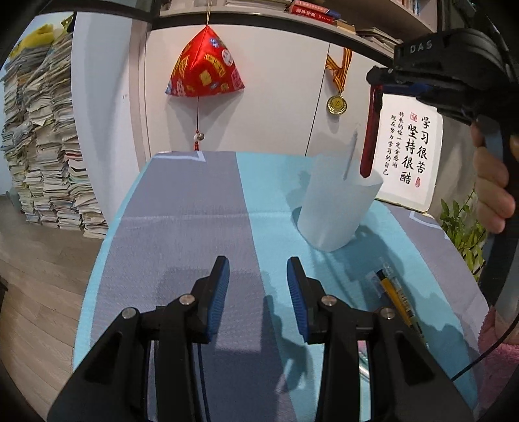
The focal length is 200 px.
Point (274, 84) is 0.135 metres above the tabletop.
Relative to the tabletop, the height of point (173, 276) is 0.000 metres.
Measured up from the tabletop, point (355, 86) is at 0.194 metres.
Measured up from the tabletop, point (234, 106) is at 0.054 metres.
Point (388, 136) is 0.113 metres above the tabletop.
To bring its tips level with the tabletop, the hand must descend 0.057 metres.
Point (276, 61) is 0.204 metres above the tabletop.
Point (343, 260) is 0.000 metres above the tabletop.
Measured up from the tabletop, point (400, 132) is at 0.130 metres.
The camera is 0.168 metres above the tabletop.
